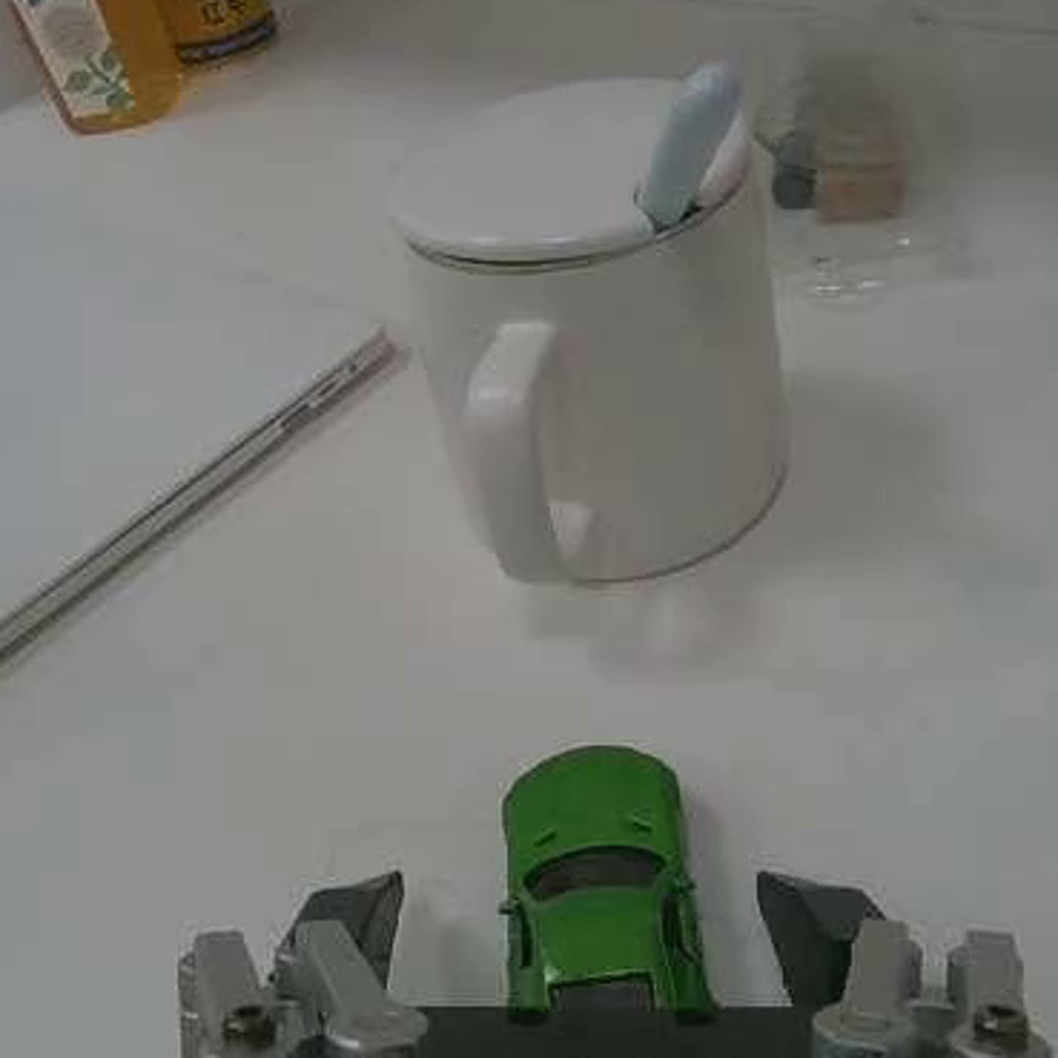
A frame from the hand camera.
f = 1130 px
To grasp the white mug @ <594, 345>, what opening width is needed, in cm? The true width of the white mug @ <594, 345> is 8.3 cm.
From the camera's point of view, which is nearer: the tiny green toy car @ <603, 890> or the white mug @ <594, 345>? Between the tiny green toy car @ <603, 890> and the white mug @ <594, 345>, the one that comes first in depth is the tiny green toy car.
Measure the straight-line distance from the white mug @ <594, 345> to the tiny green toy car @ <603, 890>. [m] Between the white mug @ <594, 345> and the tiny green toy car @ <603, 890>, the distance is 0.115 m.
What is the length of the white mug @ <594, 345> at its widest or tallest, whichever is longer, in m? The object referred to as the white mug @ <594, 345> is roughly 0.119 m long.
